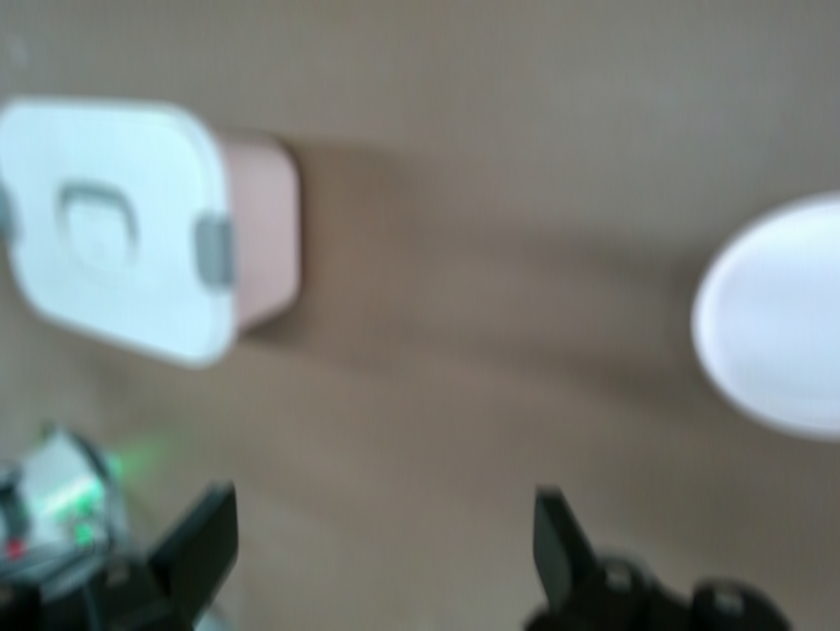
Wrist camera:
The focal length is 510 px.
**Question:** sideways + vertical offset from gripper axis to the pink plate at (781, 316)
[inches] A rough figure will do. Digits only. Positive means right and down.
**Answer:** (12, -1)

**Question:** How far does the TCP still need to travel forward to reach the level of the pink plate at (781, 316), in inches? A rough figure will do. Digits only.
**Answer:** 9

